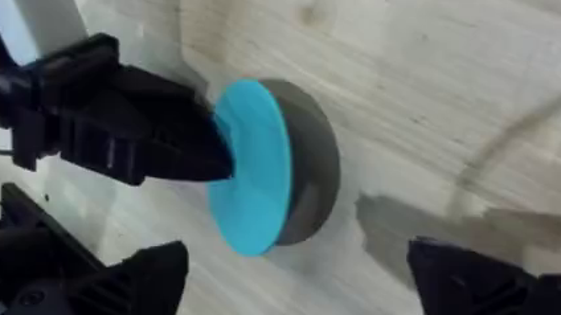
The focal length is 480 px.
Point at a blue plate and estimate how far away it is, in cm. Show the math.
Pixel: (250, 197)
Edges: (244, 254), (259, 83)
Size in pixels = sqrt((259 - 244)**2 + (254 - 83)**2) = 172 px
Actual size ~ 11.2 cm
Depth = focal length * actual size / size in pixels = 480 * 11.2 / 172 = 31.3 cm
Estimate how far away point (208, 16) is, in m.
0.338
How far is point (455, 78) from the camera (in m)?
0.249
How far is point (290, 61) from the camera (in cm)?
30.6
